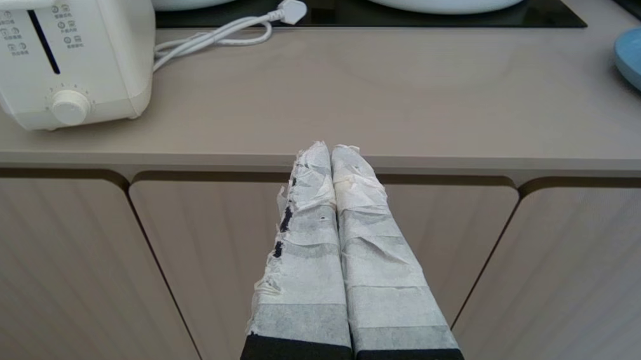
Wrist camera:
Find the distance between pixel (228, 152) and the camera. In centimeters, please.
Approx. 39.9 cm.
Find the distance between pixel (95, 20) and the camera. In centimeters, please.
Approx. 32.8 cm.
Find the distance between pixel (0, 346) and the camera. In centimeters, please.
Approx. 72.2 cm.
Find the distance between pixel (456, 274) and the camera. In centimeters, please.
Approx. 53.8 cm.
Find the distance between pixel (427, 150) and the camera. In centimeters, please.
Approx. 41.1 cm.
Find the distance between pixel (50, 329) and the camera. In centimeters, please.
Approx. 66.3 cm.
